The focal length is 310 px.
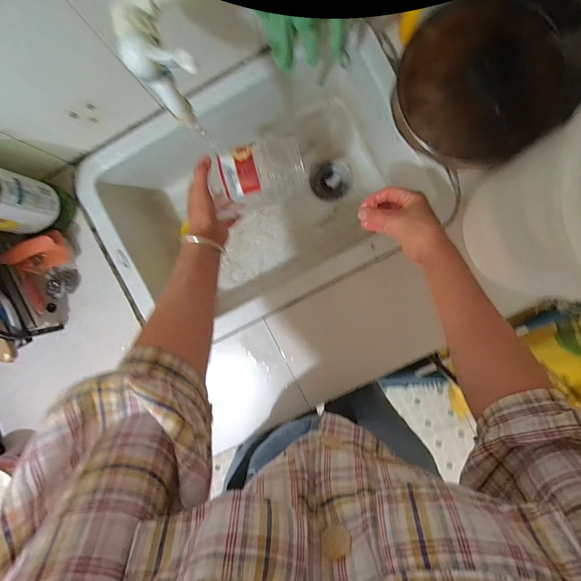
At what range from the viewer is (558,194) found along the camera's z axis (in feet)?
1.010

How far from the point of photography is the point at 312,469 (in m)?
0.263

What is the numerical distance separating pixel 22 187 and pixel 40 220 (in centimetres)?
5.7

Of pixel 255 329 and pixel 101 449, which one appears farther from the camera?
pixel 255 329

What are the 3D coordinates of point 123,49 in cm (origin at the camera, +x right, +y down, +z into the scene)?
(-14.1, -20.3, 26.5)

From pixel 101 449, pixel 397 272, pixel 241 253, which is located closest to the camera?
pixel 101 449

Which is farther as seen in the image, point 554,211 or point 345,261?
point 345,261

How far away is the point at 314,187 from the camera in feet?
2.388

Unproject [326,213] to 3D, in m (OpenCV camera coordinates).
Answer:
(0.082, -0.177, 0.726)

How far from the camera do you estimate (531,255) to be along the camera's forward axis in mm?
384

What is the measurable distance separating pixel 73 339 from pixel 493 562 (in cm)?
67.4

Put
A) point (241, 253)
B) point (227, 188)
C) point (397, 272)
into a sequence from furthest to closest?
point (241, 253) → point (397, 272) → point (227, 188)

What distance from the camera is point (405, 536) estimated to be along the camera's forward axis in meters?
0.180

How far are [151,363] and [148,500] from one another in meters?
0.108

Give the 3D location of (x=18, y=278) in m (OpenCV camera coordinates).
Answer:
(-0.496, -0.022, 0.574)

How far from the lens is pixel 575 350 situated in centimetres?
57.9

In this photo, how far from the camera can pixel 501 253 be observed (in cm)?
45.4

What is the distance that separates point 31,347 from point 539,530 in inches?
27.41

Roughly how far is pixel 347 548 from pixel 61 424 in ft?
0.686

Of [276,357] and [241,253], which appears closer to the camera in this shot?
[276,357]

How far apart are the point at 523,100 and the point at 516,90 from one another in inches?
0.71

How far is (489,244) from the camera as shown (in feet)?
1.559

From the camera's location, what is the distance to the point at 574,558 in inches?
6.59
